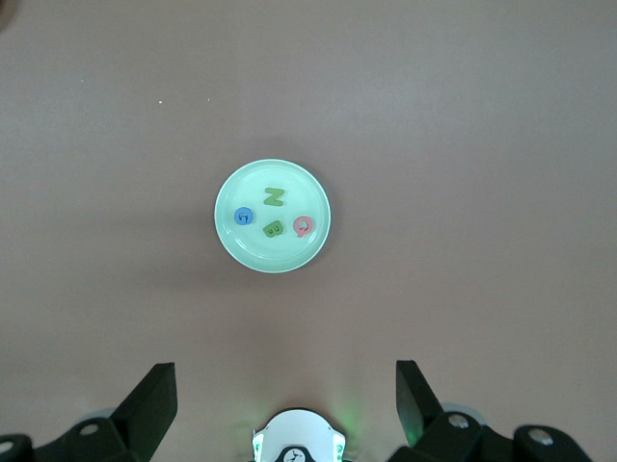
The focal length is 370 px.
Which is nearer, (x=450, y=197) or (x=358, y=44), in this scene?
(x=358, y=44)

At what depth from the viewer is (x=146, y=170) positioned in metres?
0.651

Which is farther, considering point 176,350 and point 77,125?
point 176,350

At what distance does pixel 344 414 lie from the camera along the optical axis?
752 millimetres

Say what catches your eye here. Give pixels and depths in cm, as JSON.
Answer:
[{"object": "green plate", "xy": [241, 248], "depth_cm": 66.7}]

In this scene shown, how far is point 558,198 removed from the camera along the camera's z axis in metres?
0.645

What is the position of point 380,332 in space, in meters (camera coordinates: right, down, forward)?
(0.133, 0.191, 0.710)

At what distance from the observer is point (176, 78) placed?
0.617 meters

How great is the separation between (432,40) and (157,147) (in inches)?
19.29

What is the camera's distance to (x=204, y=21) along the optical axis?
23.49 inches

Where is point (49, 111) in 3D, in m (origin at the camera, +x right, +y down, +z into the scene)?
(-0.448, -0.209, 0.634)

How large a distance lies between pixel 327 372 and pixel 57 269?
552mm

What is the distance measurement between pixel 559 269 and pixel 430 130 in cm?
35.2

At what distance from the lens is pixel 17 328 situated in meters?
0.728

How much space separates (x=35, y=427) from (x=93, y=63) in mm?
746

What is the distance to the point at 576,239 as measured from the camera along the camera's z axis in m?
0.661

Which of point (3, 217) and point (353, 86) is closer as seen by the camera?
point (353, 86)

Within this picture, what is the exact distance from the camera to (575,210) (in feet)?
2.129
